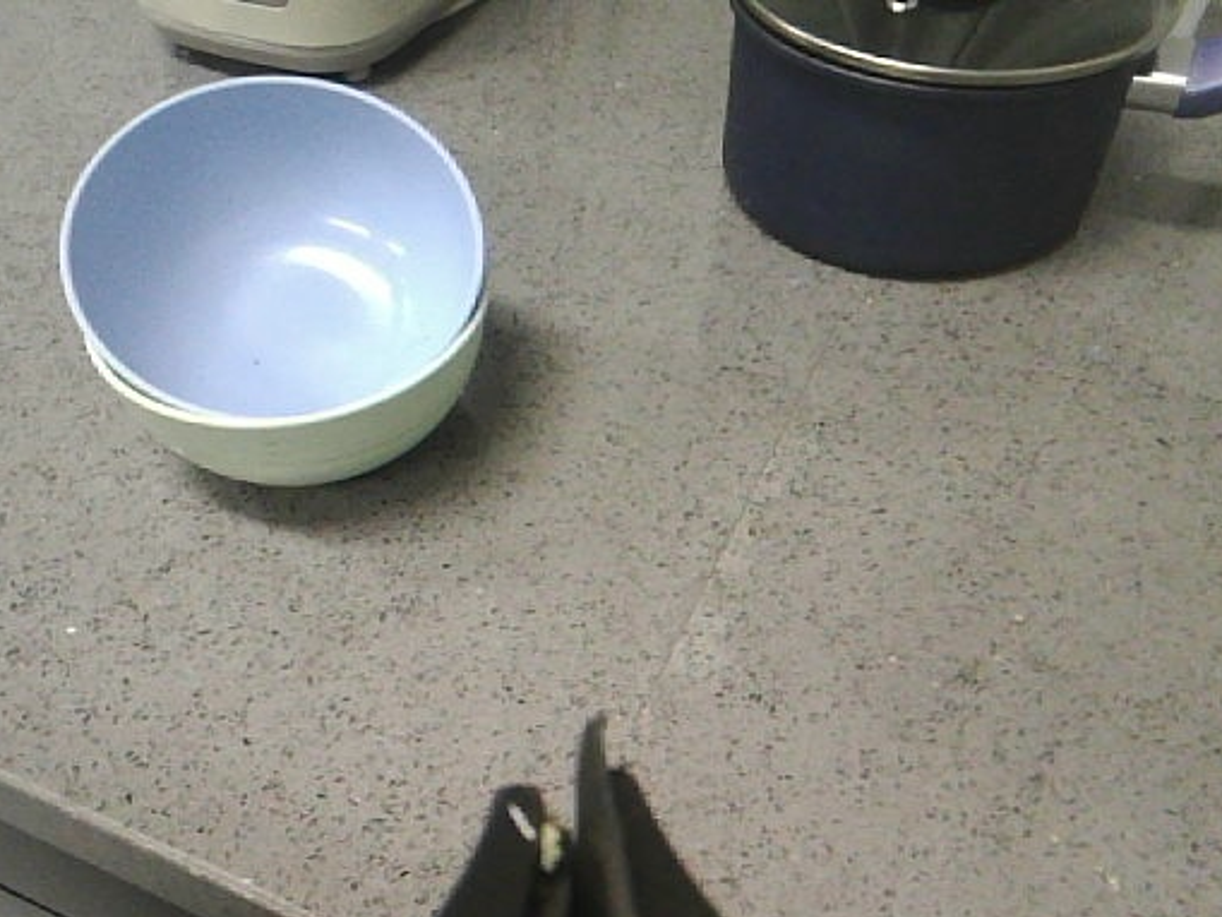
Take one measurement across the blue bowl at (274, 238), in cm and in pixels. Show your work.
Real size ≈ 13.2 cm
Edges: (61, 247), (483, 247)
Size in the image = 483 - 61 = 422 px
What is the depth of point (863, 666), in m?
0.355
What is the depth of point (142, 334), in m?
0.389
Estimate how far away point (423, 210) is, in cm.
41.3
